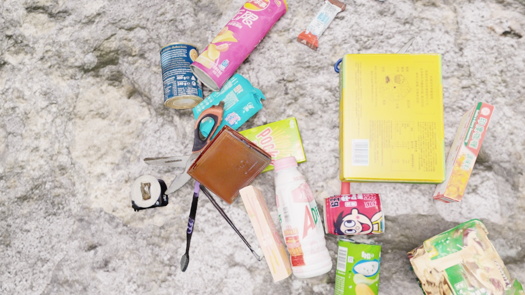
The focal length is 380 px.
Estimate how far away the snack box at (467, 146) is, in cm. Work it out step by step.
Edge pixels: (481, 102), (445, 202)
True size ≈ 16.9 cm
Apparent size = √((481 − 445)² + (202 − 102)²) = 106 px
Distance from the camera = focal length × true size / apparent size = 380 × 16.9 / 106 = 60.6 cm
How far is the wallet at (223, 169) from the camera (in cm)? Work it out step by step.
Edge pixels: (250, 141), (209, 190)
True size ≈ 11.0 cm
Apparent size = √((250 − 209)² + (190 − 141)²) = 64 px
Distance from the camera = focal length × true size / apparent size = 380 × 11.0 / 64 = 65.3 cm
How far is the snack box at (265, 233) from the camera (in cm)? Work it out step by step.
Edge pixels: (248, 185), (284, 278)
True size ≈ 17.0 cm
Apparent size = √((284 − 248)² + (278 − 185)²) = 100 px
Distance from the camera = focal length × true size / apparent size = 380 × 17.0 / 100 = 64.6 cm
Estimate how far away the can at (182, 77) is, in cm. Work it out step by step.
Edge pixels: (178, 42), (184, 109)
True size ≈ 13.0 cm
Apparent size = √((184 − 178)² + (109 − 42)²) = 67 px
Distance from the camera = focal length × true size / apparent size = 380 × 13.0 / 67 = 73.7 cm
